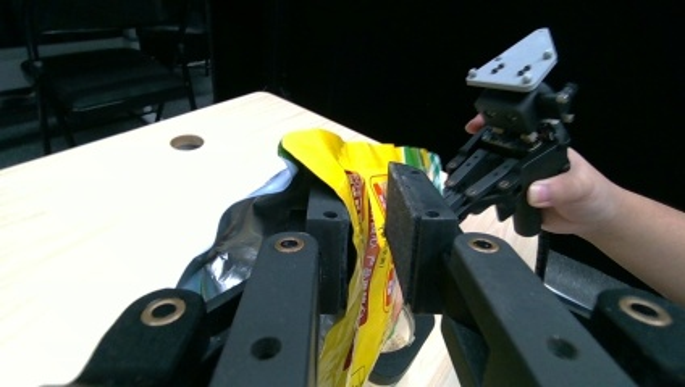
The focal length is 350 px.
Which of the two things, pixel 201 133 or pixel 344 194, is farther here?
pixel 201 133

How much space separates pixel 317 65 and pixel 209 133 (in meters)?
0.938

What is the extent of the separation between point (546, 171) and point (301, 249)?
10.06 inches

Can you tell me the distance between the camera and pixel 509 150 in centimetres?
26.8

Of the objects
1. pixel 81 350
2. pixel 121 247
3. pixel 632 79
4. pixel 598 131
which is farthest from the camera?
pixel 598 131

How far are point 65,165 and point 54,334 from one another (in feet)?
0.872

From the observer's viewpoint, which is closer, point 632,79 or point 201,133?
point 201,133

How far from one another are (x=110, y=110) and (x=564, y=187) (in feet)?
4.004

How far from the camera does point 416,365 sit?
1.041 ft

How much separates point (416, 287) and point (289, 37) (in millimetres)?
1526

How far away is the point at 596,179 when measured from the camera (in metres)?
0.287

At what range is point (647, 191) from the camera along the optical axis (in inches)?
37.74

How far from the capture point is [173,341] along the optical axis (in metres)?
0.051

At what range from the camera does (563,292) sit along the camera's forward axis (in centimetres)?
127.0

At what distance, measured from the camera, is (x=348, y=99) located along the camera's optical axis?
138.7cm

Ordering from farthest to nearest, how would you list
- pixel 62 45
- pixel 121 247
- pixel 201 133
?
pixel 62 45
pixel 201 133
pixel 121 247

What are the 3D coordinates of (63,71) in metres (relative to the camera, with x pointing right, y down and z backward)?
(-0.891, -0.391, -1.111)

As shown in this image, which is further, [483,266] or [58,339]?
[58,339]

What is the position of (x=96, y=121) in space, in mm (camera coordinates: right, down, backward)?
(-750, -220, -1059)

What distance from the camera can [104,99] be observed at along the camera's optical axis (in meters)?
1.055

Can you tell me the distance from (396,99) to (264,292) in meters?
1.273

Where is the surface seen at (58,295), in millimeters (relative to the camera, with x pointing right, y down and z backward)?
(-258, 93, -317)

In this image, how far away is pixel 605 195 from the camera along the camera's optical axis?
0.291 metres
